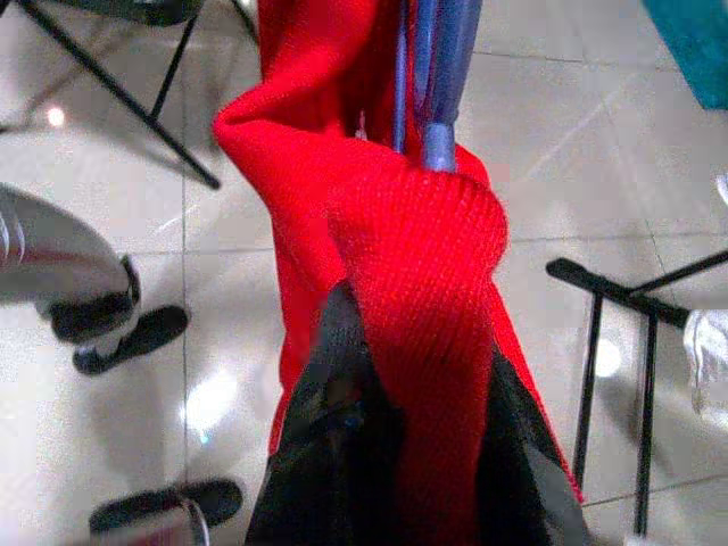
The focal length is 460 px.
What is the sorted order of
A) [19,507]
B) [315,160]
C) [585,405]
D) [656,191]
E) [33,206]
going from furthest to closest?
1. [656,191]
2. [585,405]
3. [19,507]
4. [33,206]
5. [315,160]

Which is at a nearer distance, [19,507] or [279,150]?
[279,150]

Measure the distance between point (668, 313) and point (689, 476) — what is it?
0.33 metres

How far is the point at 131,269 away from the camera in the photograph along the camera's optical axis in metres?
0.56

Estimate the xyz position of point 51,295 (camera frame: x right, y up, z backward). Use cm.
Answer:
(-27.5, -2.4, -41.0)

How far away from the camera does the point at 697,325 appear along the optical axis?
0.57m

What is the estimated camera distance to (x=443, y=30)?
70mm

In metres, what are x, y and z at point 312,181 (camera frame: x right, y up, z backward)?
(-0.011, 0.021, -0.109)

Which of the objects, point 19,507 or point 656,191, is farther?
point 656,191

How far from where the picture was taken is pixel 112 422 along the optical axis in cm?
74.4

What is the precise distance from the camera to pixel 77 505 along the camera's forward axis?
27.28 inches

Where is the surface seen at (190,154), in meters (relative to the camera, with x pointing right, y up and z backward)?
(-0.341, 0.232, -0.930)

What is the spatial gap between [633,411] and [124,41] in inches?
52.16

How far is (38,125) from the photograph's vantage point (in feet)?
2.94

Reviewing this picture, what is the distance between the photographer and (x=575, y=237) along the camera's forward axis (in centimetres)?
105.8

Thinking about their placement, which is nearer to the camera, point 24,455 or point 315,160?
point 315,160

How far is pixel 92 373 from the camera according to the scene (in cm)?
75.6

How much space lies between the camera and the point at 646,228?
1.11 meters

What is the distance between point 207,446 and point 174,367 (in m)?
0.14

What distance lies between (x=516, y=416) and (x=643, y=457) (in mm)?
1045

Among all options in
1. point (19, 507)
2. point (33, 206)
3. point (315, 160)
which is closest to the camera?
point (315, 160)

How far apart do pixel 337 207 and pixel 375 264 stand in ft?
0.03

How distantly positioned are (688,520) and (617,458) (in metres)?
0.17
